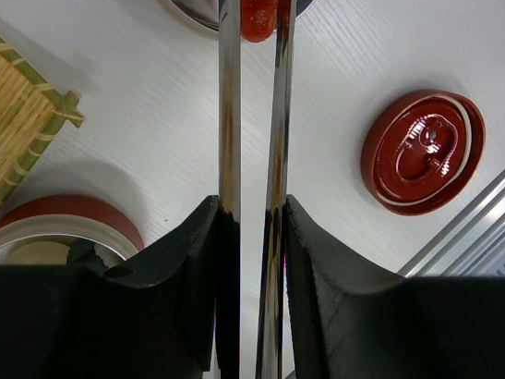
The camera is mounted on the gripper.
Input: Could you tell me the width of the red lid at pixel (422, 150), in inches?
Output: 5 inches
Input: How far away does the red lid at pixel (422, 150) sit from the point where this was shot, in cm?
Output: 33 centimeters
